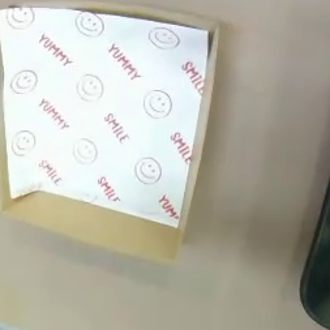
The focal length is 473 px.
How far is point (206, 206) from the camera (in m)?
0.290
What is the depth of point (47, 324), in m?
0.387
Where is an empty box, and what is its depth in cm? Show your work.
Location: (96, 121)
Opposite edges: (76, 238), (111, 7)
Apparent size = √((111 - 76)² + (238 - 7)²) = 234 px
Physical size ≈ 14.6 cm
Distance from the camera = focal length × physical size / apparent size = 473 × 14.6 / 234 = 29.5 cm
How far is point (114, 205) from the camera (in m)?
0.316
